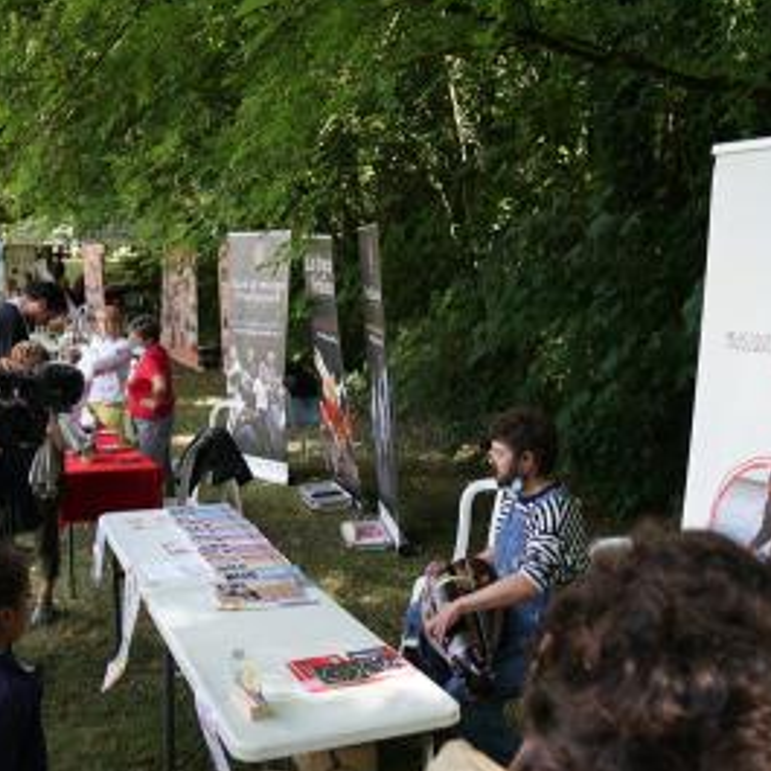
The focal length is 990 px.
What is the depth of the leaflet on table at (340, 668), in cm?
284.2
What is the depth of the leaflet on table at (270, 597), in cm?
345.9
